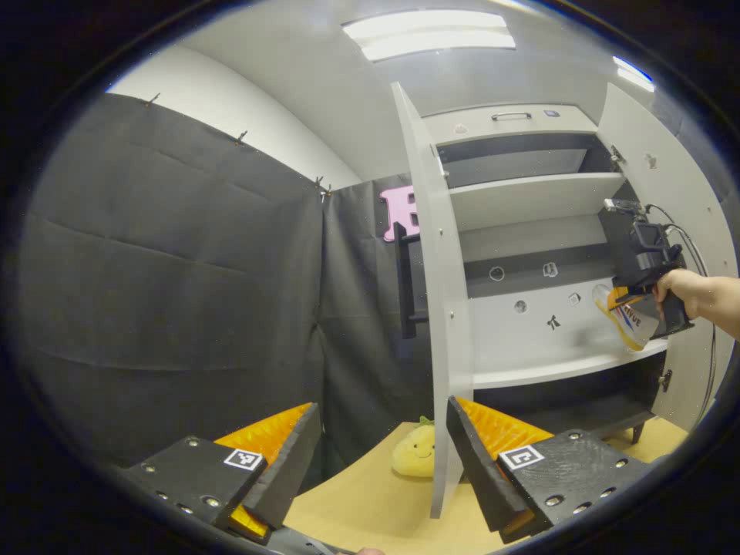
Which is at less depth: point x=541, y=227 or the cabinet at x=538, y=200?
cabinet at x=538, y=200

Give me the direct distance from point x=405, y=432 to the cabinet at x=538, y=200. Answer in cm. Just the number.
90.3

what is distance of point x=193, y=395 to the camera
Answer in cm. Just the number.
55.8

